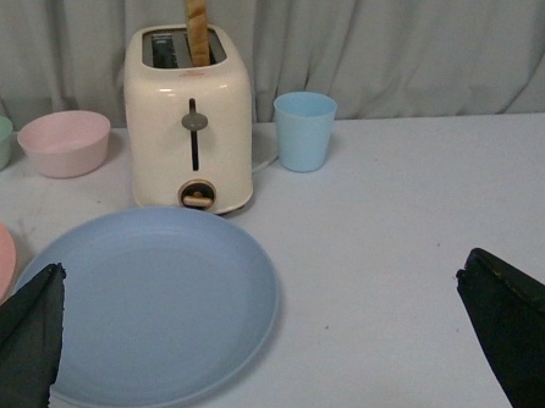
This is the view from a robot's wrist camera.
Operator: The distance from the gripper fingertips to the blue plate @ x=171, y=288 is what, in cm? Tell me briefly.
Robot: Around 36.4 centimeters to the blue plate @ x=171, y=288.
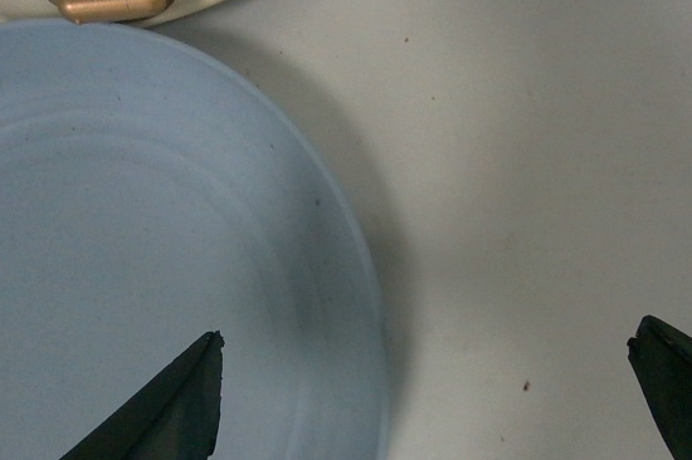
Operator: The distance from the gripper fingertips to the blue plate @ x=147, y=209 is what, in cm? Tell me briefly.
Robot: Around 11.4 centimeters to the blue plate @ x=147, y=209.
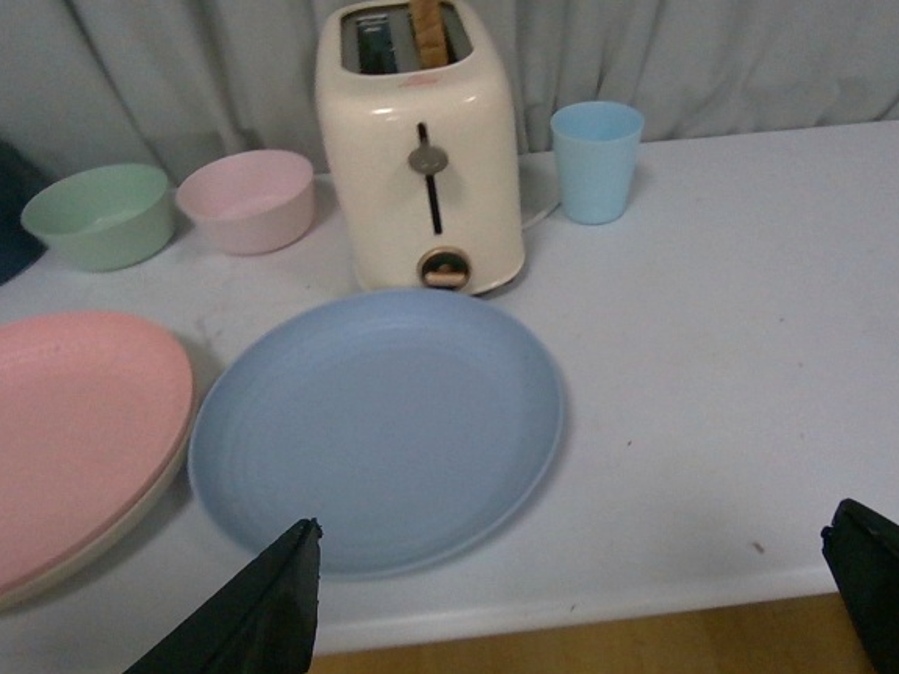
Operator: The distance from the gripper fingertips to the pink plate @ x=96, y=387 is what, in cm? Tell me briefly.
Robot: Around 44.7 centimeters to the pink plate @ x=96, y=387.
